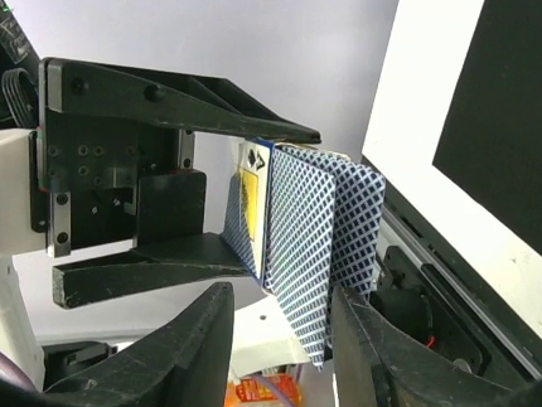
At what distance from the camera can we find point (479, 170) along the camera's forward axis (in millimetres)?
461

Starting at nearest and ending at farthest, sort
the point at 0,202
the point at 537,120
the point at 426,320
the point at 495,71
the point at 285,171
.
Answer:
the point at 285,171
the point at 0,202
the point at 537,120
the point at 495,71
the point at 426,320

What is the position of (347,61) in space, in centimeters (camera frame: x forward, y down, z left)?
(68.6, -19.4, -10.5)

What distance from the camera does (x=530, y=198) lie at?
0.399 m

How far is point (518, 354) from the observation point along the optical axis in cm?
40.8

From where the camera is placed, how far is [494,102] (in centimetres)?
44.5

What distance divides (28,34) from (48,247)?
0.421m

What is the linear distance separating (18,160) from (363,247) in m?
0.171

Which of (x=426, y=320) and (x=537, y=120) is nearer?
(x=537, y=120)

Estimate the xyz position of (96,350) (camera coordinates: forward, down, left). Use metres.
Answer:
(0.491, 0.147, 0.173)

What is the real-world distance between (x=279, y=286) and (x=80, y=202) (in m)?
0.122

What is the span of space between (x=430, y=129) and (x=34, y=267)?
57.9 cm

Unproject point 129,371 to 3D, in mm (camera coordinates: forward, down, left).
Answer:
(80, 27, 23)

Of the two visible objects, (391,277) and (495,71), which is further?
(391,277)

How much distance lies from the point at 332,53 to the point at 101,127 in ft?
1.601

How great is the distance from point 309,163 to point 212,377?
0.319 feet

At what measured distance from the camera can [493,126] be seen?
1.463 feet

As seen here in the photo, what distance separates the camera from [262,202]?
22.1 centimetres

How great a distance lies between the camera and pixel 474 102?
0.472 m

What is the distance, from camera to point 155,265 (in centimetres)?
25.7

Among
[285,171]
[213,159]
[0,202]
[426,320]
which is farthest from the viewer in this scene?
[213,159]

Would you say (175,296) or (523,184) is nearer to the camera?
(523,184)

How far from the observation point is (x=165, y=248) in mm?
275
